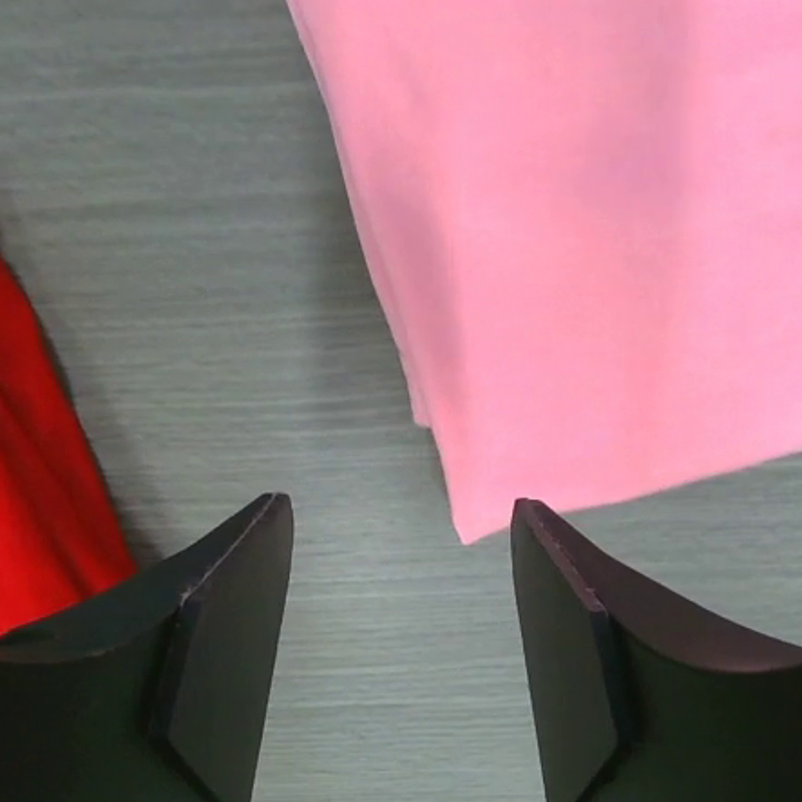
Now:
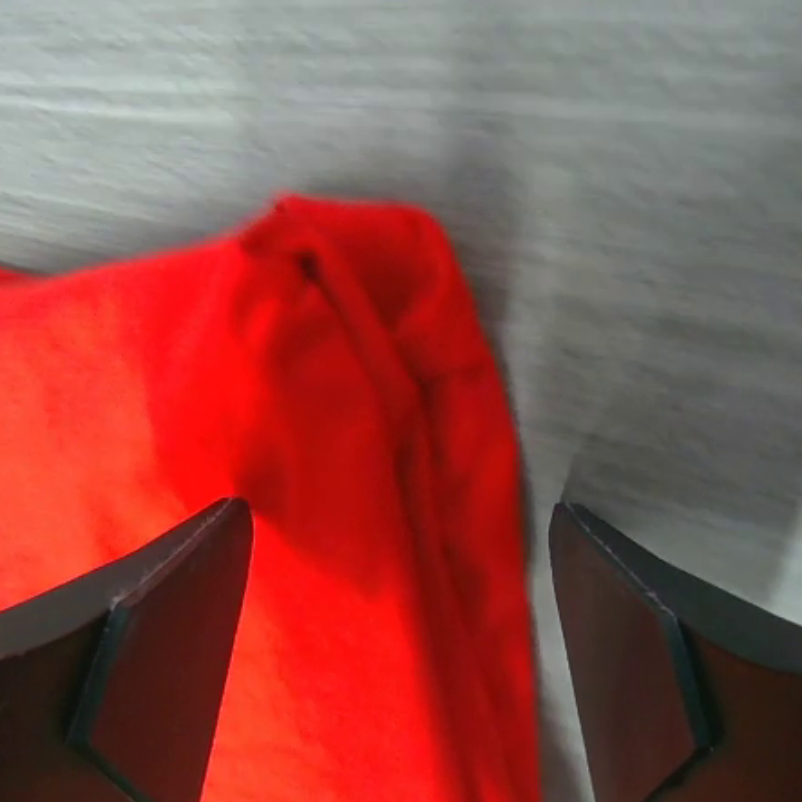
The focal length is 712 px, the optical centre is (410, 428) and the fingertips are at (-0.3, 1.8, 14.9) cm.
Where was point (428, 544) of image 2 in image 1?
out of view
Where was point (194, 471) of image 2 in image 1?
out of view
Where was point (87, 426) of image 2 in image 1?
out of view
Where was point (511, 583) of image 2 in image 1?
[55, 404]
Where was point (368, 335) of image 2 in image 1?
out of view
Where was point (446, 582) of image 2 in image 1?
[4, 405]
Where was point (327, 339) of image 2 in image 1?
out of view
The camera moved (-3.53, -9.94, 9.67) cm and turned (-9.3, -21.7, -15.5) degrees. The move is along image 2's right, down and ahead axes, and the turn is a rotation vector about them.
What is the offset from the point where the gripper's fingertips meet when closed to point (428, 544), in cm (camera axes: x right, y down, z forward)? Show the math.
In image 1: out of view, so can't triangulate
Depth ≈ 14.6 cm
Right of the camera = (x - centre x) * depth / focal length = (428 - 410) * 14.6 / 712 = 0.4 cm
Down from the camera = (y - centre y) * depth / focal length = (544 - 428) * 14.6 / 712 = 2.4 cm
Offset = (right, down, depth) - fingertips = (0.4, 2.4, 14.6) - (-0.3, 1.8, 14.9) = (0.7, 0.6, -0.3) cm
Between the fingers? yes
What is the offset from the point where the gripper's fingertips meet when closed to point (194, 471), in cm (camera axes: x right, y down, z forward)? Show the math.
In image 1: out of view, so can't triangulate
Depth ≈ 14.8 cm
Right of the camera = (x - centre x) * depth / focal length = (194 - 410) * 14.8 / 712 = -4.5 cm
Down from the camera = (y - centre y) * depth / focal length = (471 - 428) * 14.8 / 712 = 0.9 cm
Offset = (right, down, depth) - fingertips = (-4.5, 0.9, 14.8) - (-0.3, 1.8, 14.9) = (-4.2, -0.9, -0.1) cm
Between the fingers? maybe
